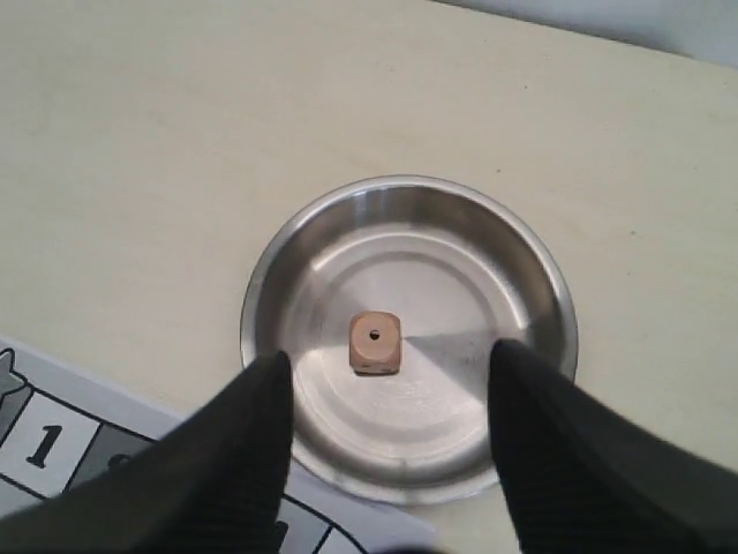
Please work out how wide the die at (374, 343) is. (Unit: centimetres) The real-world width of the die at (374, 343) is close to 3 centimeters.
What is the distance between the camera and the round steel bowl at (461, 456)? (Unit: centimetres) From where the picture was taken, the round steel bowl at (461, 456) is about 31 centimeters away.
